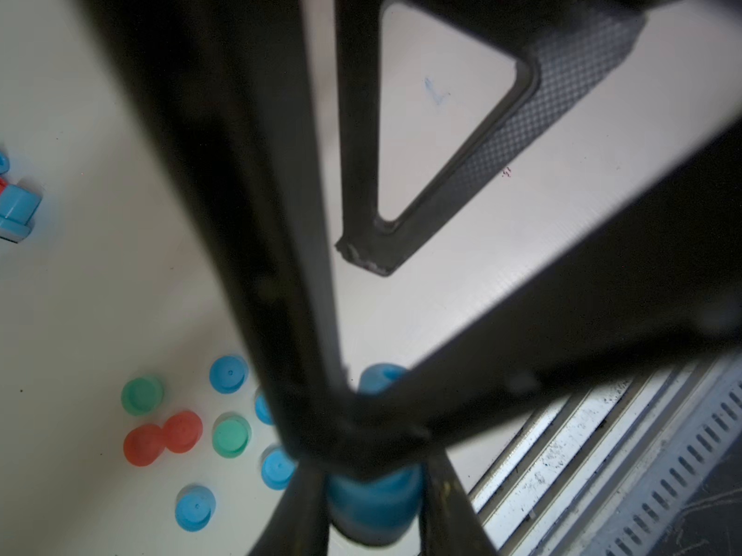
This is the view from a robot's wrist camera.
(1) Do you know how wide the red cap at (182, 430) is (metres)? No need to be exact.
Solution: 0.03
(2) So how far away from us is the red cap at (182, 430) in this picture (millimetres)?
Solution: 233
